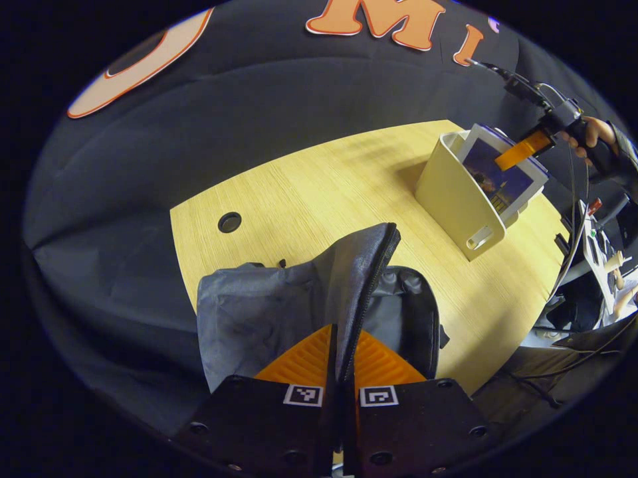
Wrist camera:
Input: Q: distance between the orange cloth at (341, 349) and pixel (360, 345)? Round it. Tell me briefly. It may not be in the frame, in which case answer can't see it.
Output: can't see it
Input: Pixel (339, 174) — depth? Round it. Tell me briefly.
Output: Maybe 0.51 metres.
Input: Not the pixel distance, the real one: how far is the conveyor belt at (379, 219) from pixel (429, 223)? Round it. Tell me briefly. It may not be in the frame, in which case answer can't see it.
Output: can't see it
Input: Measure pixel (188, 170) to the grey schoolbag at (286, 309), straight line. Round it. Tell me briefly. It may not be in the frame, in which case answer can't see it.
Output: Around 0.40 metres.
